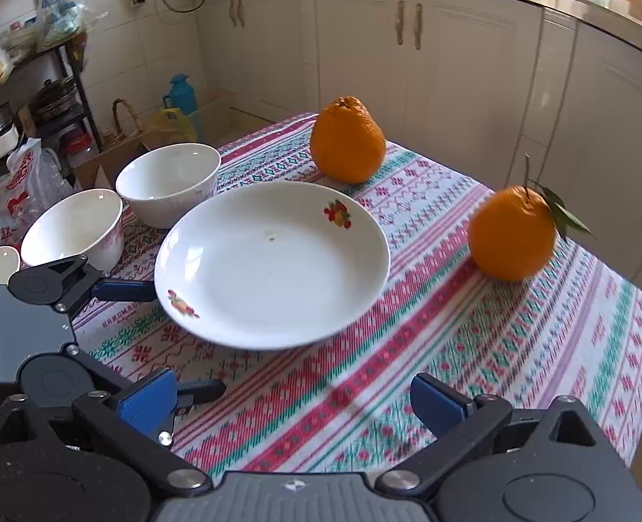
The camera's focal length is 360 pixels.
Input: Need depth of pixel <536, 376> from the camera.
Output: Approximately 9.1 inches
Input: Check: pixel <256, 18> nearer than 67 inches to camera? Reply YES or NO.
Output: YES
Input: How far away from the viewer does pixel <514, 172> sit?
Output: Approximately 35.1 inches
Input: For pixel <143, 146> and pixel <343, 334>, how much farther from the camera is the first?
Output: Approximately 29.1 inches
